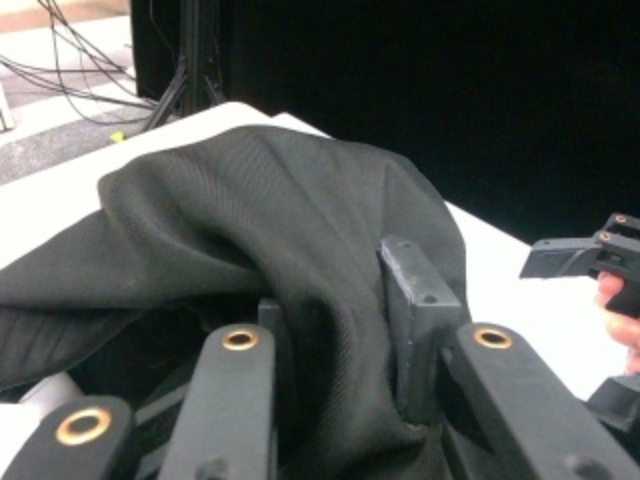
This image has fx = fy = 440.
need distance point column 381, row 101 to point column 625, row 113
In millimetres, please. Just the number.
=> 538
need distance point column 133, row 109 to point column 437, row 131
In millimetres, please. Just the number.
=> 1297
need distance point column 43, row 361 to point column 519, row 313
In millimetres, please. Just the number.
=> 428
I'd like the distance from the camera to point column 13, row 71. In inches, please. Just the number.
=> 70.6
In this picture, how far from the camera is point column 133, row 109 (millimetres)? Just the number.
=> 1773
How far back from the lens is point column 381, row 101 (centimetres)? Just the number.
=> 115.5
